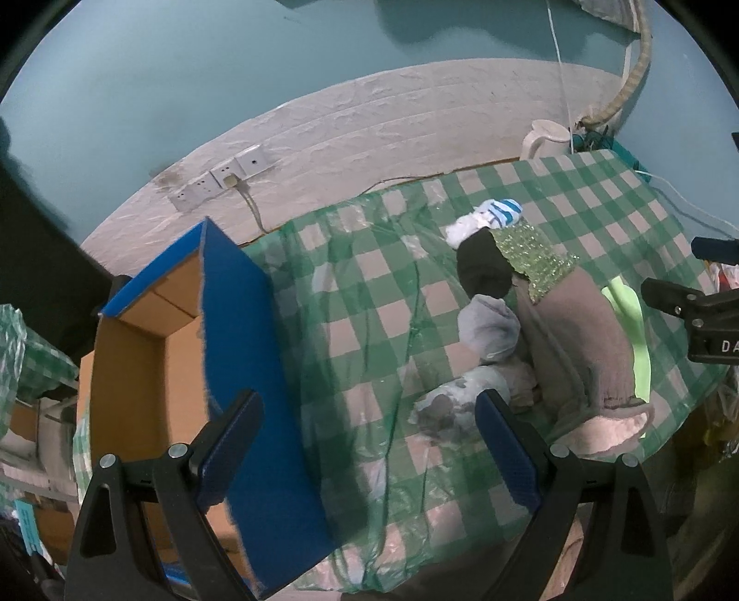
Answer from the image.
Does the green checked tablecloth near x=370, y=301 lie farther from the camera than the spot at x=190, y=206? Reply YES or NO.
NO.
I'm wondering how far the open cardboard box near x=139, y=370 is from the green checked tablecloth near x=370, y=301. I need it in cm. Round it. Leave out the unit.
32
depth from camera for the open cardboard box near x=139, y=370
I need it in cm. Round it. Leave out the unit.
28
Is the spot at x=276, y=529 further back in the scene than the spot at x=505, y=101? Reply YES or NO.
NO.
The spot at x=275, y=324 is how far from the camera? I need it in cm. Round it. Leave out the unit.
28
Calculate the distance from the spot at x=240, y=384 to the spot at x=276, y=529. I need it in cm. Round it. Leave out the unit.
10
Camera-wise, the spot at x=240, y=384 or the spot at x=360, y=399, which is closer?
spot at x=240, y=384
